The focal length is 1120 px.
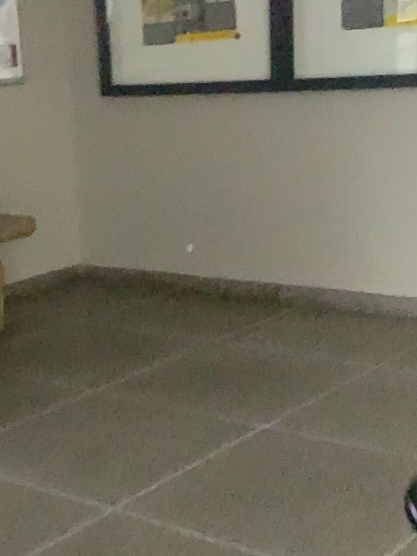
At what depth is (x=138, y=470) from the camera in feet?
10.0

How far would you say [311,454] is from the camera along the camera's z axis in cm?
311

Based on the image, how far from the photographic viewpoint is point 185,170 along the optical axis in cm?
496

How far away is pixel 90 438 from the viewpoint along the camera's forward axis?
10.8 feet

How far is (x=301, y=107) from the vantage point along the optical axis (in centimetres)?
457

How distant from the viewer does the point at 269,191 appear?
15.6 ft

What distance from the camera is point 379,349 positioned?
161 inches

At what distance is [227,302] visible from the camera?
4799 mm
